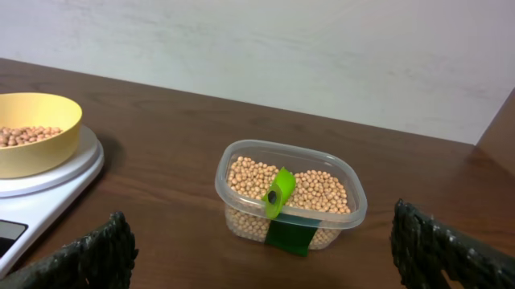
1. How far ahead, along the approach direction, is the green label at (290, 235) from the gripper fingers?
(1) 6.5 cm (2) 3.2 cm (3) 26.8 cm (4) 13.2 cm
4
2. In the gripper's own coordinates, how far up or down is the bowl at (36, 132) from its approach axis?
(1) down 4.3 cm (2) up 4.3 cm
1
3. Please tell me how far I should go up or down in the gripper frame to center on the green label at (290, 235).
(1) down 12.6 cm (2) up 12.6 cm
1
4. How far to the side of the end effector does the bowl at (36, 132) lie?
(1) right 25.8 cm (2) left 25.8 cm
2
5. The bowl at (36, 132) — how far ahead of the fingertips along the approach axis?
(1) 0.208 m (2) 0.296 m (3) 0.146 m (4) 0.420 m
1
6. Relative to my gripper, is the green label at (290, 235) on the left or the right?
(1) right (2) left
1
